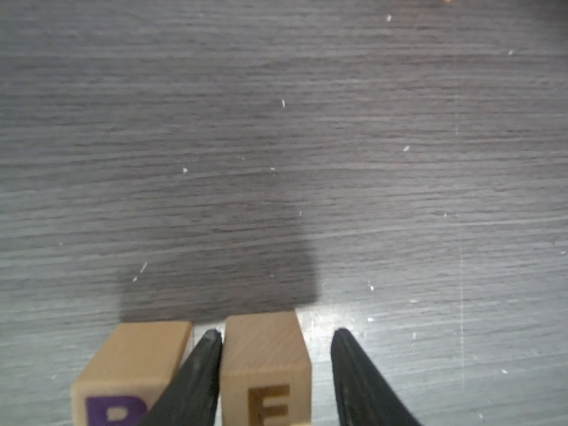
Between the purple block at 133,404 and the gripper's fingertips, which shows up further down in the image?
the purple block at 133,404
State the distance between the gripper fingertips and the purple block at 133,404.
4.6cm
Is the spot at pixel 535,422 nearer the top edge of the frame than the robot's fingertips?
no
